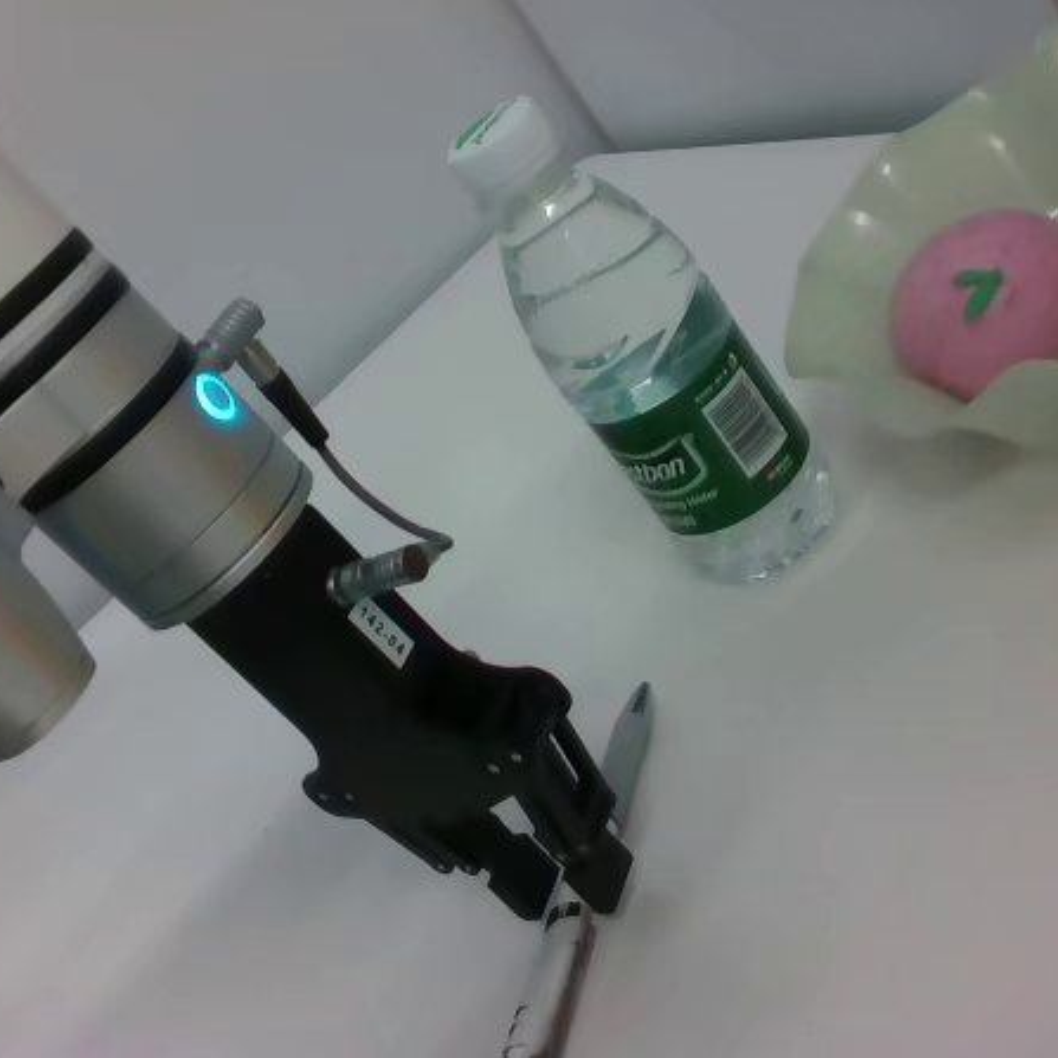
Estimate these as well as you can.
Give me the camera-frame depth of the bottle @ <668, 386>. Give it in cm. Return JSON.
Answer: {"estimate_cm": 44.7}
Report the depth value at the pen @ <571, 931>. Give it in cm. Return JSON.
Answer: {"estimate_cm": 41.4}
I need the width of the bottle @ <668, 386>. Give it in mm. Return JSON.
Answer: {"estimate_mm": 58}
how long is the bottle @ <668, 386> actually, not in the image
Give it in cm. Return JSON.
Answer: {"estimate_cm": 18.1}
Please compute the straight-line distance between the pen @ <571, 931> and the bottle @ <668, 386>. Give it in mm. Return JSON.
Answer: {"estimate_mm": 166}
